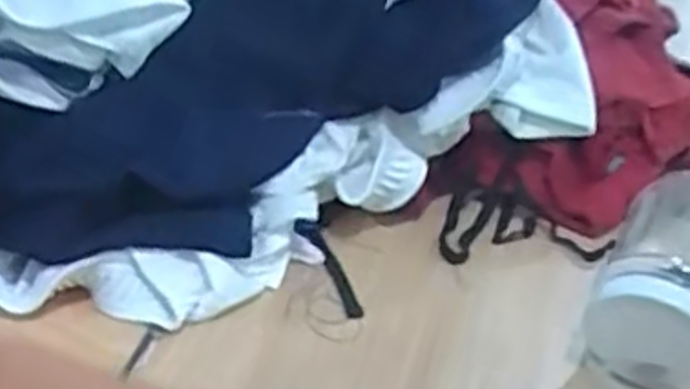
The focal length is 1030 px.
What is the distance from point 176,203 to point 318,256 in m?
0.140

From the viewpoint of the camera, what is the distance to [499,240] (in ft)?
2.650

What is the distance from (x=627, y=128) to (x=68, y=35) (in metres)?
0.445

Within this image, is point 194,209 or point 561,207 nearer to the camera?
point 194,209

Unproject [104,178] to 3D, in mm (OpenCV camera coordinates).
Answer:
(-152, -10, 659)

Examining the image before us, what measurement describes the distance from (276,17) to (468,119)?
0.541ft

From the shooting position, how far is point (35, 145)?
2.242 feet

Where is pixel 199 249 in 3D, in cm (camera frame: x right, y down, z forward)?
(-9.7, 3.7, 69.5)

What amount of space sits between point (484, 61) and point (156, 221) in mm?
283

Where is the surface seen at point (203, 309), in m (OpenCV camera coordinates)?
(-0.095, 0.078, 0.699)

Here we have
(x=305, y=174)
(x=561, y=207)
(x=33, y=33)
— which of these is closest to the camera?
(x=33, y=33)

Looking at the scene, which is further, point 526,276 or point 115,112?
point 526,276

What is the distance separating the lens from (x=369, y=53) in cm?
77.6

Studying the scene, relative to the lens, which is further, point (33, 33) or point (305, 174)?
point (305, 174)

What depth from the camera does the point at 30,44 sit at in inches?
26.58

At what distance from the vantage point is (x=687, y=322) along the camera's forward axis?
0.609 m

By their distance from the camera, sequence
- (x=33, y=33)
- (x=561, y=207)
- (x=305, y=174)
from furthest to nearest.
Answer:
(x=561, y=207) > (x=305, y=174) > (x=33, y=33)

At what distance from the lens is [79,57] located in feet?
2.209

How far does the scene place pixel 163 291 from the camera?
69.3 centimetres

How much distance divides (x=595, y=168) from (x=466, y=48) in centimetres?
15.6

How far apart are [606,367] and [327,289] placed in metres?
0.204

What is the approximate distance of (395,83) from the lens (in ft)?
2.534

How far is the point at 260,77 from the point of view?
2.491 ft
